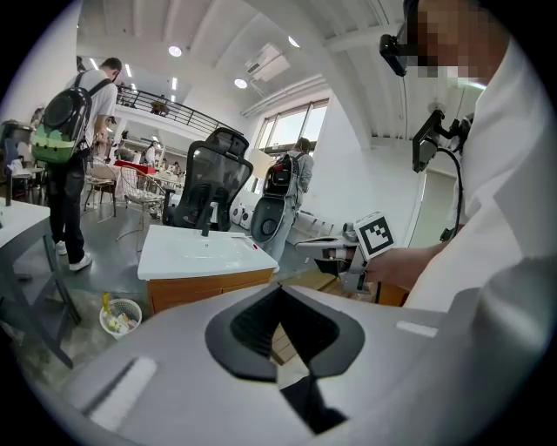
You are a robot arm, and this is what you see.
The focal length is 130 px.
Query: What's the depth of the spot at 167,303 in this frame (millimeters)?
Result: Roughly 344 mm from the viewpoint.
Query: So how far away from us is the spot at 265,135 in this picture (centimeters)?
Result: The spot at 265,135 sits about 497.1 cm away.
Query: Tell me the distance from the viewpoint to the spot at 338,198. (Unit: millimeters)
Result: I'd say 2434 mm.
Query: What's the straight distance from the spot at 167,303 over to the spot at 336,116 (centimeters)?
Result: Around 410.7 cm.
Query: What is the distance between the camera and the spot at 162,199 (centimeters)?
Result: About 106.7 cm from the camera.
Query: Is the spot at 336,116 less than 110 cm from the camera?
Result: No.
